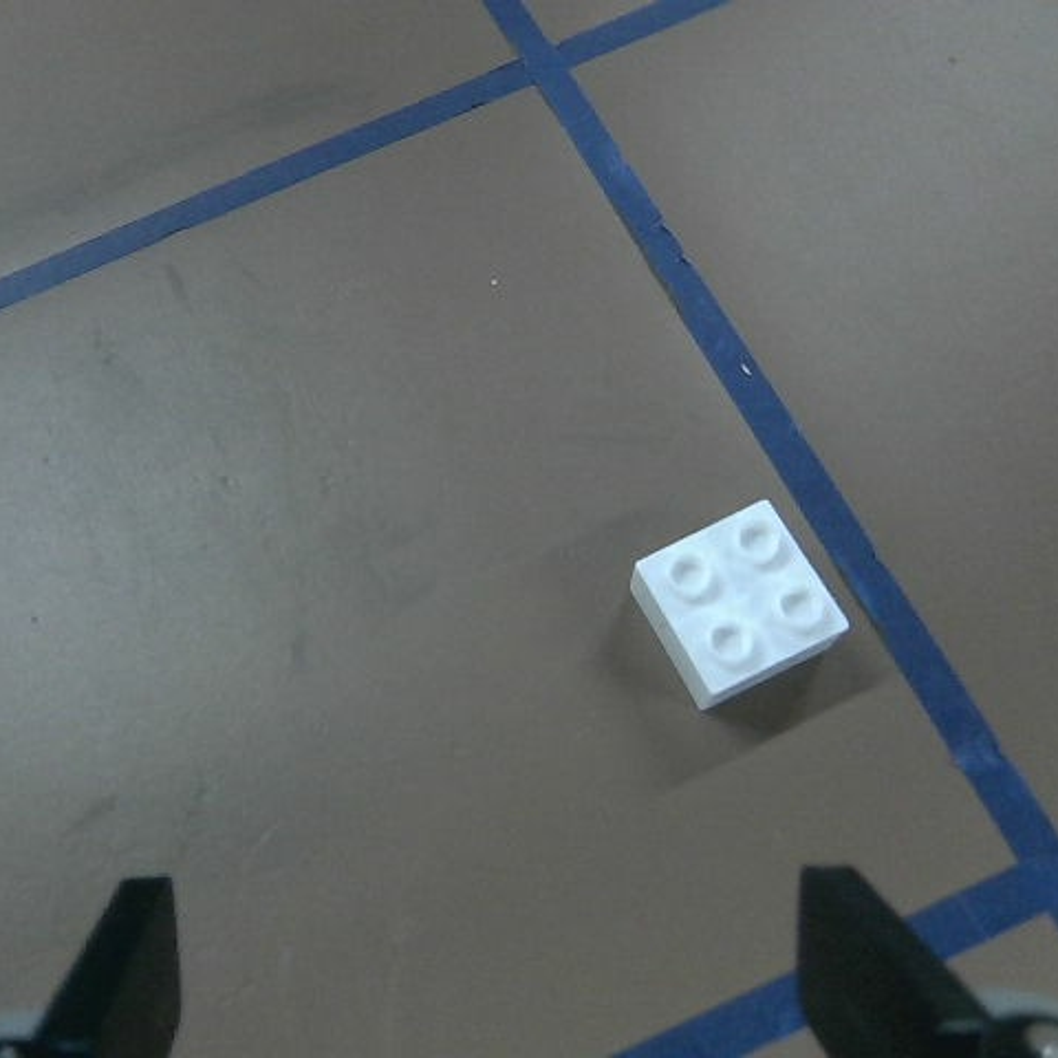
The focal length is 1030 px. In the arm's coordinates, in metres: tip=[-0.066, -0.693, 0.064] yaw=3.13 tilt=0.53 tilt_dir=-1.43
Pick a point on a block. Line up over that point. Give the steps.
Block: pixel (737, 605)
Where the gripper would land: (492, 917)
Gap right in the picture: about 0.054 m
Gap up in the picture: about 0.058 m
Picture right, in the arm's axes = (cos(yaw), sin(yaw)) = (cos(3.13), sin(3.13)) = (-1.000, 0.012)
Picture up, in the arm's axes = (-sin(yaw), cos(yaw)) = (-0.012, -1.000)
Move = gap right * picture right + gap up * picture up = 0.054 * (-1.000, 0.012) + 0.058 * (-0.012, -1.000) = (-0.055, -0.057) m
New position = tip + move = (-0.066, -0.693) + (-0.055, -0.057) = (-0.121, -0.750) m
Distance to move = sqrt((-0.055)^2 + (-0.057)^2) = 0.079 m
Lined up to begin with (within 0.02 m)? 0.079 >= 0.02, so no
